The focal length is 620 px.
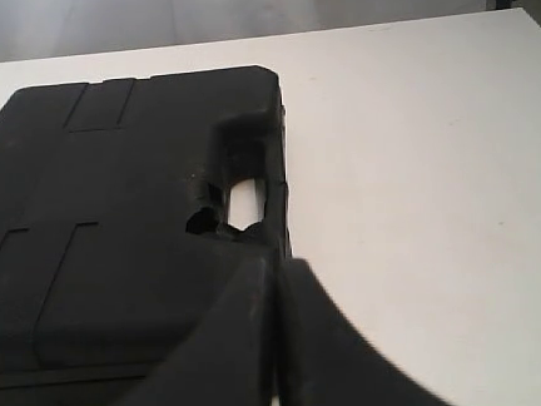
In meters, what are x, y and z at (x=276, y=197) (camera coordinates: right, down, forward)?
(0.003, -0.004, 0.380)

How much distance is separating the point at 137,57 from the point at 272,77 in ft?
0.81

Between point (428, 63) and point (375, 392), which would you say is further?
point (428, 63)

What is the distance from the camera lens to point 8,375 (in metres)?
0.30

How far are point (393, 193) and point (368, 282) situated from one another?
88 mm

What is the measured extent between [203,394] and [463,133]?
445 mm

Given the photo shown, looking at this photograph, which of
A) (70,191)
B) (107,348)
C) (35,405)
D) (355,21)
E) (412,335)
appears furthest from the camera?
(355,21)

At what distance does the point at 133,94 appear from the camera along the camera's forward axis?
0.47 m

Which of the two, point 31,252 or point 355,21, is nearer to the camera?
point 31,252

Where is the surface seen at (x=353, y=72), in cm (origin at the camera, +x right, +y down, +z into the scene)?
(7.9, -12.5, 58.2)

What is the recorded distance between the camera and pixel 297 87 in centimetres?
56.9

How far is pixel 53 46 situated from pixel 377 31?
1.387 feet

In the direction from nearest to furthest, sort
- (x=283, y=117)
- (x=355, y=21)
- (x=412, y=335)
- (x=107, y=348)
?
(x=107, y=348) → (x=412, y=335) → (x=283, y=117) → (x=355, y=21)

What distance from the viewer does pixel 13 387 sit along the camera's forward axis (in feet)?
0.99

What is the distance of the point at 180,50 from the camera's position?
0.66 metres

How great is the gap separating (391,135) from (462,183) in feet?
0.26

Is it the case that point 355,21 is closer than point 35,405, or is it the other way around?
point 35,405

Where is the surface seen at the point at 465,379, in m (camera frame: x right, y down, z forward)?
(0.096, 0.086, 0.312)

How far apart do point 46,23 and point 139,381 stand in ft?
2.02

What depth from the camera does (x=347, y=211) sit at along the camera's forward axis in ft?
1.38

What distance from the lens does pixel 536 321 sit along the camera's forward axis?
0.34 metres

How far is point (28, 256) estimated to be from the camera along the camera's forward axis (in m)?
0.33

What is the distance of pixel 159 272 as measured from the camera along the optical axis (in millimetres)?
307
